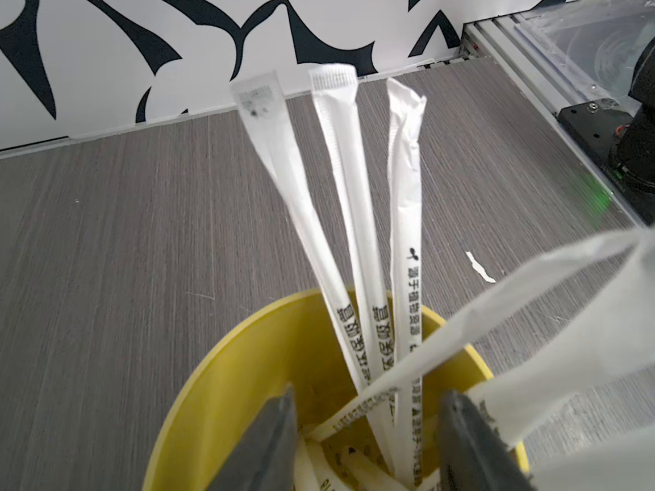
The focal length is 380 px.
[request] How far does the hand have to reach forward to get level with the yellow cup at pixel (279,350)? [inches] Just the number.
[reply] 2.1
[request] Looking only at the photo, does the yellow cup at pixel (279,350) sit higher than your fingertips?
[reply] yes
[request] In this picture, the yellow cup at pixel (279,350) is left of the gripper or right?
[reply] left
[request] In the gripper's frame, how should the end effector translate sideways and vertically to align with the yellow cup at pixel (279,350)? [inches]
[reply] 1.3 to the left; 1.4 down
